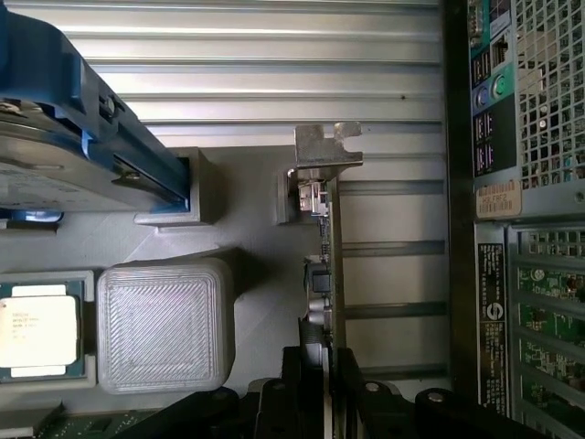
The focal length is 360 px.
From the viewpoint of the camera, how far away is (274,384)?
0.335 feet

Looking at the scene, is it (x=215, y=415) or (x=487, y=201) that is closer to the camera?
(x=215, y=415)

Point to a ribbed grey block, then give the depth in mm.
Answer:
[160, 320], 80 mm

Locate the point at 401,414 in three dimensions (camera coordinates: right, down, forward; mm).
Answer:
(26, 45, 84)

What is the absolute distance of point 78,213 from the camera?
0.213m

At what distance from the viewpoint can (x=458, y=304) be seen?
213 millimetres

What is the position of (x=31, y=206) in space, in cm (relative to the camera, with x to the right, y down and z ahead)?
(-13.4, -0.9, 18.3)

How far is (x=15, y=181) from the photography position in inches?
5.01

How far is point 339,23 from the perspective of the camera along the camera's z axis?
0.237 metres

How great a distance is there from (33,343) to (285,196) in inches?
6.31

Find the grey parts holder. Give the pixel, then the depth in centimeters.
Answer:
(242, 206), 22.3 centimeters

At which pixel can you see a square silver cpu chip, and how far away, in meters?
(37,330), 0.195 meters

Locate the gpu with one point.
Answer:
[322, 265]

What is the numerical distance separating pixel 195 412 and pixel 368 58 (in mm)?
228

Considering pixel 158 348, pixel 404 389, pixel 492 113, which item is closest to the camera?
pixel 158 348

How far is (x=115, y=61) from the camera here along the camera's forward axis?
9.02 inches

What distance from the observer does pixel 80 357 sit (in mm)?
199

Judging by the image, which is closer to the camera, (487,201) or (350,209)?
(487,201)

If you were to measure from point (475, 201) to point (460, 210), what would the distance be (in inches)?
0.43

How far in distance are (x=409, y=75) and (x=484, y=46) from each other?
4.6 cm

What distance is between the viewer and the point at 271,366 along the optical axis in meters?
0.217
